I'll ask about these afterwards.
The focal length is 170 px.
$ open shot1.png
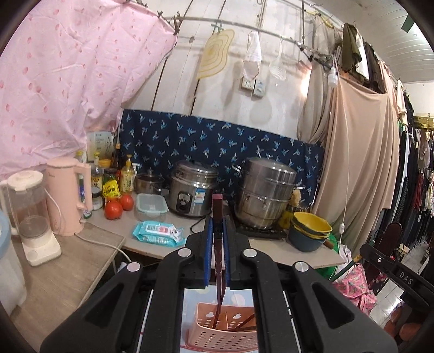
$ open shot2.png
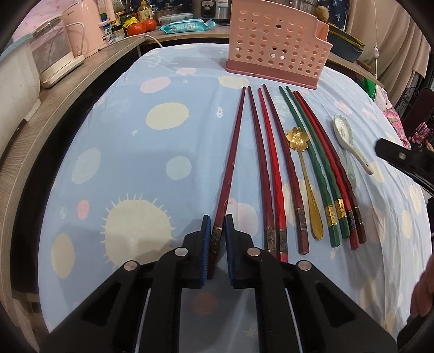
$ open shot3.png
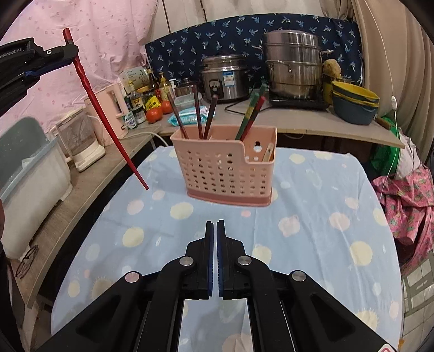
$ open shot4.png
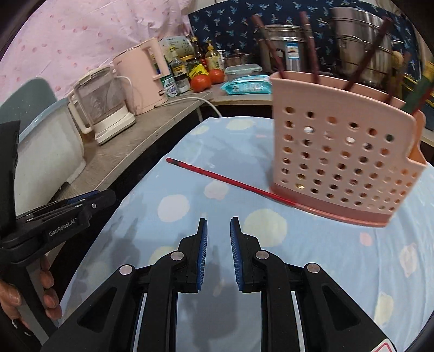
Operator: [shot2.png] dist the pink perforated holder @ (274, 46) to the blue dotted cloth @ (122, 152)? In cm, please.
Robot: roughly 27.1 cm
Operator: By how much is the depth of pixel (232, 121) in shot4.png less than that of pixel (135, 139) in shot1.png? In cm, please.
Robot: 63.4 cm
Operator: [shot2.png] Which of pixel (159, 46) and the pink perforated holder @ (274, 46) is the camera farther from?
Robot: pixel (159, 46)
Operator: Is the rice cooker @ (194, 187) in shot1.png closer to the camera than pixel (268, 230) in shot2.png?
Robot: no
